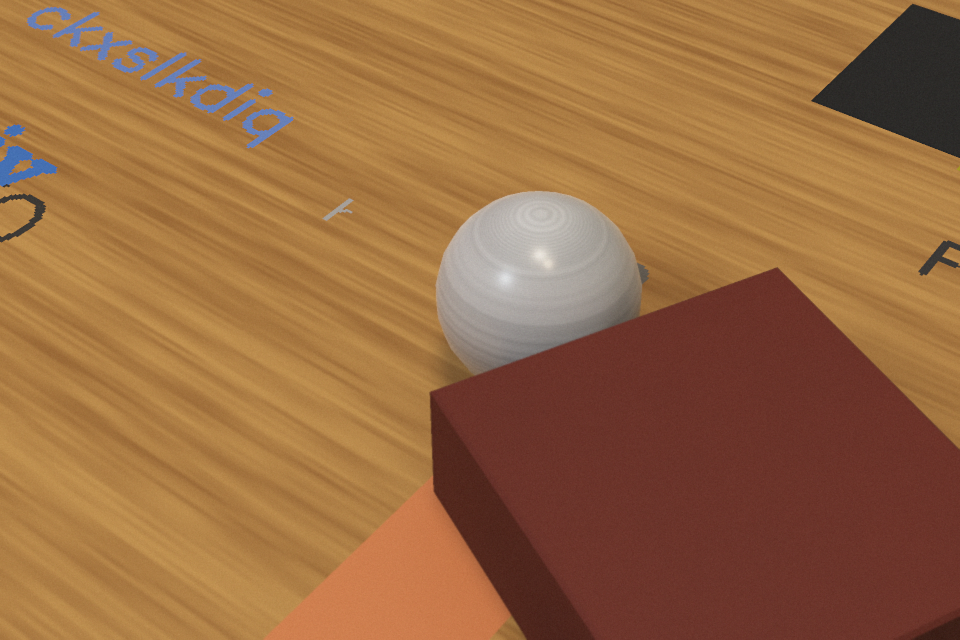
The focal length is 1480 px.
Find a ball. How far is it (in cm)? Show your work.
Position in the image: (533, 278)
Edge pixels: (437, 304), (624, 238)
Size in the image = √((624 - 437)² + (304 - 238)²) = 198 px
Actual size ≈ 3.7 cm
Distance = focal length × actual size / size in the image = 1480 × 3.7 / 198 = 27.7 cm
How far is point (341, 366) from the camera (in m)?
0.30
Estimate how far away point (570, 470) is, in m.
0.24
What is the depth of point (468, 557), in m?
0.27
